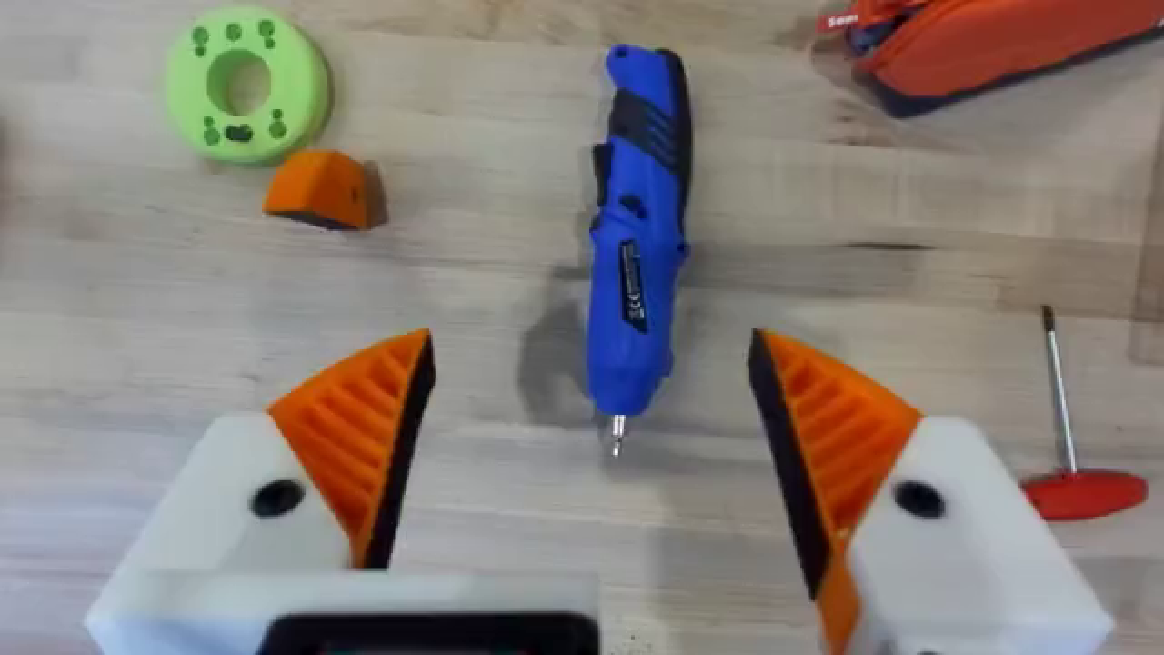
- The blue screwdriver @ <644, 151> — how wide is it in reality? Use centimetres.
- 5.2 cm
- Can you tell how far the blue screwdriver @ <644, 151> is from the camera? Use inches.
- 14.0 in
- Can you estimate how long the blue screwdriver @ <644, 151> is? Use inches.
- 7.8 in
